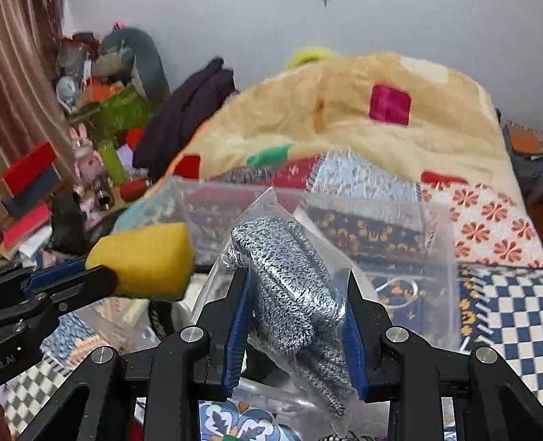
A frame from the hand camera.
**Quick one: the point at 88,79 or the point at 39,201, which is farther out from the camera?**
the point at 88,79

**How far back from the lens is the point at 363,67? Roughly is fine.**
579 mm

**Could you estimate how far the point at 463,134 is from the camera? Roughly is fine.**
495 mm

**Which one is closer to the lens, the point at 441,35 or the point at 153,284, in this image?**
the point at 153,284

